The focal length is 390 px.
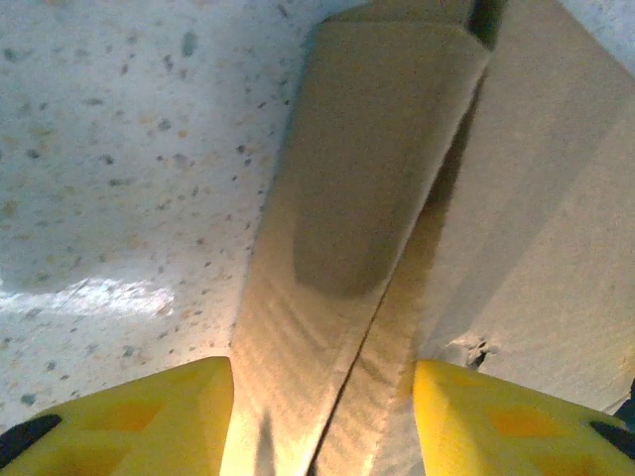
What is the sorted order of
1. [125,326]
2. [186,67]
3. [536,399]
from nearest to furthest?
[536,399] → [186,67] → [125,326]

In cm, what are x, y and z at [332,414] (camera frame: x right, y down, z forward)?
(0.4, 4.7, 10.2)

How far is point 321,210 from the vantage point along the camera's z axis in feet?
0.324

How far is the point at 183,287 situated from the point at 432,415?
0.079m

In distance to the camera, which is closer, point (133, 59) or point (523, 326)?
point (133, 59)

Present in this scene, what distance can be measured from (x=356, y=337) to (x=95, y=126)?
78 mm

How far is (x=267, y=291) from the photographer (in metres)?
0.119

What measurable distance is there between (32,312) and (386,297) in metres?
0.089

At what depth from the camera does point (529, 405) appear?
0.068 m

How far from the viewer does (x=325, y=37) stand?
0.099 metres

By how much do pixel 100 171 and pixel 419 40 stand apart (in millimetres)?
77

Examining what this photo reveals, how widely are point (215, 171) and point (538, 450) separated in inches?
3.72

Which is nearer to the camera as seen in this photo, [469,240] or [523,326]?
[469,240]

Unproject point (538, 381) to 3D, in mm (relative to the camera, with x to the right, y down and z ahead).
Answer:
(93, 60, 160)

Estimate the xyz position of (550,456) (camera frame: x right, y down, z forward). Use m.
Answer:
(0.033, 0.032, 0.055)

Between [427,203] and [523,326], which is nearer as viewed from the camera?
[427,203]

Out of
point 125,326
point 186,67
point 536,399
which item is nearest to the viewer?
point 536,399

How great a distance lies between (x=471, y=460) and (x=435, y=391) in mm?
18

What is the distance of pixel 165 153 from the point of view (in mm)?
98

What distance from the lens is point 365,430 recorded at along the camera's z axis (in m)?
0.097

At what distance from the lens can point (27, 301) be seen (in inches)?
3.75

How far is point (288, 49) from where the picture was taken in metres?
0.104

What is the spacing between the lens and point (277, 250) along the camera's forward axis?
115mm
